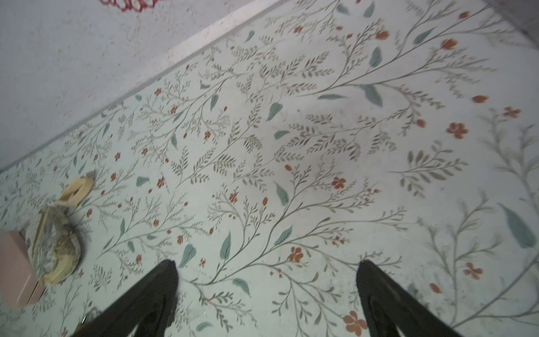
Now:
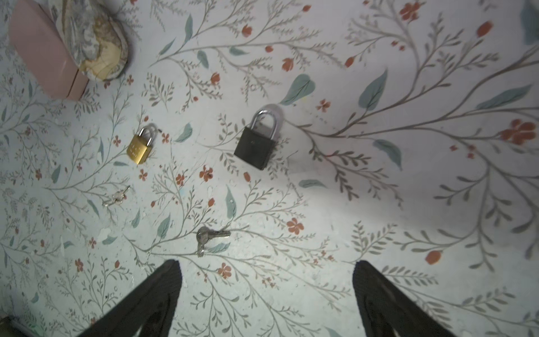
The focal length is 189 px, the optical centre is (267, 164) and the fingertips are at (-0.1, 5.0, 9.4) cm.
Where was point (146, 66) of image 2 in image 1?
[93, 259]
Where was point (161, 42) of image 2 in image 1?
[104, 240]
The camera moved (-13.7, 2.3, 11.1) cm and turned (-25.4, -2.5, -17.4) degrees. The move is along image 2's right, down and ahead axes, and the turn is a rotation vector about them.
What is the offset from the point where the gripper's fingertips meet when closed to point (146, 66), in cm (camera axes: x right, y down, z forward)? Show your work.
Match in image 1: (93, 259)
Lens distortion: small, but non-square pixels can throw off triangulation
Depth by eye ≈ 23.0 cm
Right of the camera ≈ -14.9 cm
Down from the camera ≈ -11.2 cm
From the fingertips = (right, down, depth) - fingertips = (-14.9, -11.2, 23.0) - (-0.1, 5.0, 9.4) = (-14.8, -16.2, 13.6) cm
Would closing now pinch that exact spot? no
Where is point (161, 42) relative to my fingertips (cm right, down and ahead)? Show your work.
Match in image 1: (104, 240)
Lens distortion: small, but non-square pixels can throw off triangulation
Depth by eye ≈ 22.3 cm
Right of the camera ≈ -12.6 cm
Down from the camera ≈ -13.5 cm
From the fingertips = (right, down, depth) - fingertips = (-12.6, -13.5, 22.3) - (-0.1, 5.0, 9.4) = (-12.5, -18.5, 12.9) cm
Would closing now pinch that exact spot? no
